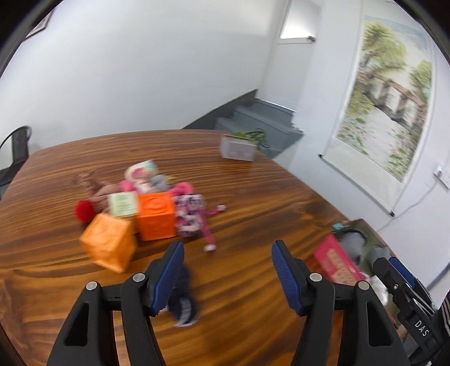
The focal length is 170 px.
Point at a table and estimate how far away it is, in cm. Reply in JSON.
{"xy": [253, 197], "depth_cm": 40.8}
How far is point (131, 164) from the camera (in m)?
0.41
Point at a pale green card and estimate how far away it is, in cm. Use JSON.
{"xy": [123, 204], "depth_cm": 22.2}
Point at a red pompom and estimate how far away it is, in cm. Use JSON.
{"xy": [85, 211], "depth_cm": 21.6}
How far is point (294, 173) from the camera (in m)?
1.57
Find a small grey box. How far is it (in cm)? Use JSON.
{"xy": [238, 146], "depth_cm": 54.3}
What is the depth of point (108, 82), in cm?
109.5
